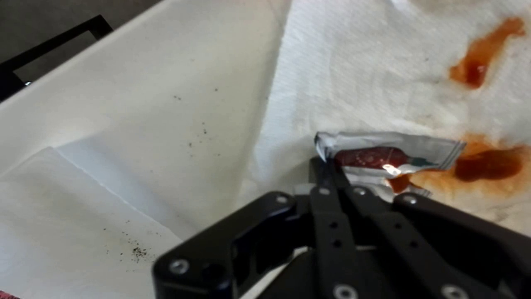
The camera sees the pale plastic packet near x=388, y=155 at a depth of 16 centimetres.
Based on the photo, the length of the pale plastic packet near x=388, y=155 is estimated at 7 centimetres.
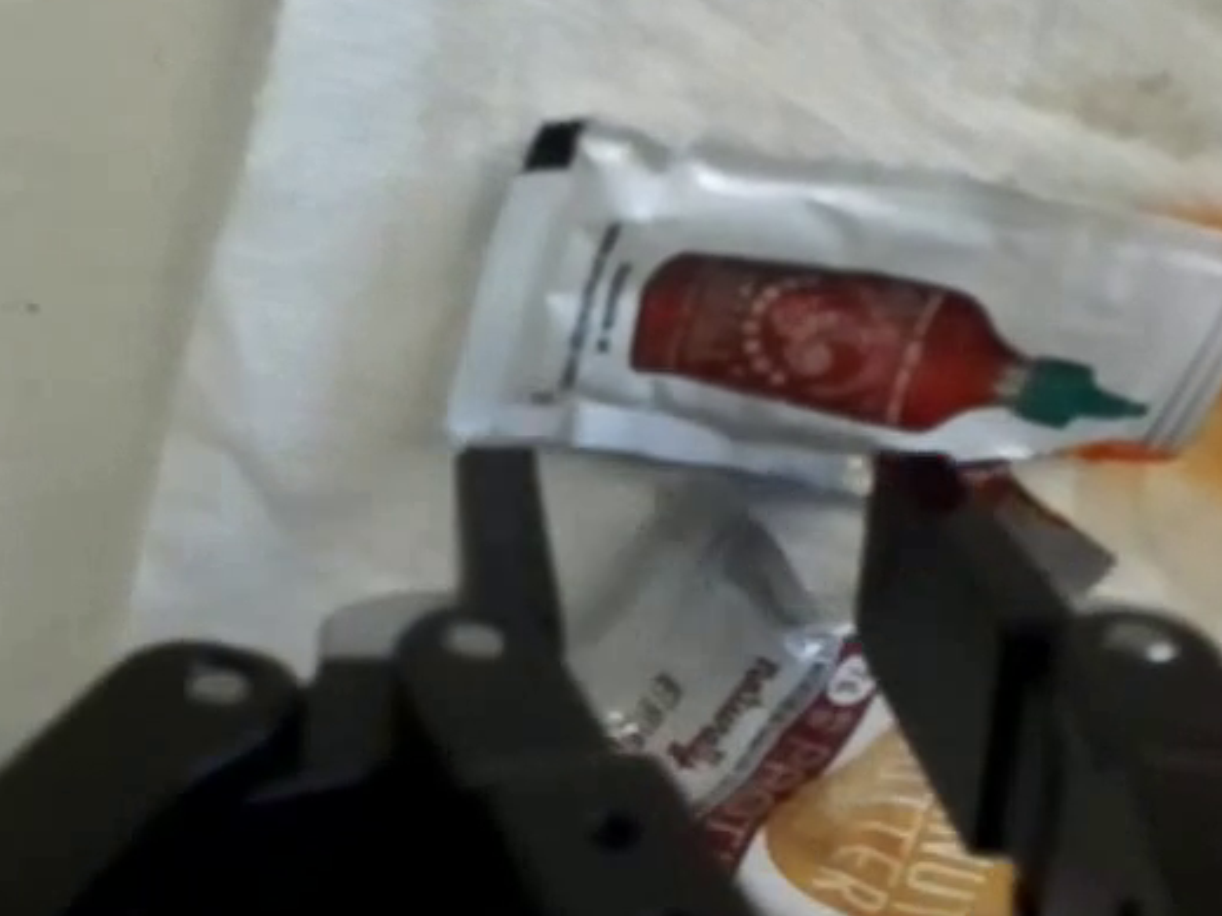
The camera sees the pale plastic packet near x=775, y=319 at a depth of 17 centimetres.
